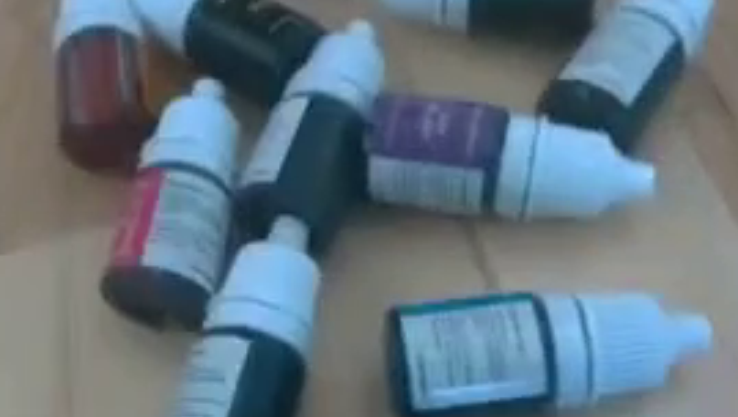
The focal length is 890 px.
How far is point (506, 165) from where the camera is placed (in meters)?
0.15

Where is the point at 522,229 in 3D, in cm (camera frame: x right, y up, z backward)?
(2.7, -0.4, -16.1)

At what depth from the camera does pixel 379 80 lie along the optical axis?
6.66 inches

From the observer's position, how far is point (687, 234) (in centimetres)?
15.9

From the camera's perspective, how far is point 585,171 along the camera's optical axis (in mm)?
150

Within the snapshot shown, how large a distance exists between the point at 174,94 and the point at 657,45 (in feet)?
0.29

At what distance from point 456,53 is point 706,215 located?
5.9 centimetres

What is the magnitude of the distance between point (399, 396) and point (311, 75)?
63mm

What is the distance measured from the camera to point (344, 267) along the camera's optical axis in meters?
0.16

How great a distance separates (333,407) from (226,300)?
0.03m

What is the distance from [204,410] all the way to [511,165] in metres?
0.06

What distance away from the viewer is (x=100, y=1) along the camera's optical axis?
181 mm

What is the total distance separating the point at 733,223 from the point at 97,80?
0.384ft

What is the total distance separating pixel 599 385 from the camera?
0.13 metres

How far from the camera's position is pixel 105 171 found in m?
0.17

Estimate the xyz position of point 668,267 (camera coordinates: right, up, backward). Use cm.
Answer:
(5.1, -1.0, -15.6)

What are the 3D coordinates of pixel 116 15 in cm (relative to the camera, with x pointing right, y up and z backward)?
(-5.0, 3.8, -17.8)

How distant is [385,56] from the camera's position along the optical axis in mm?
188
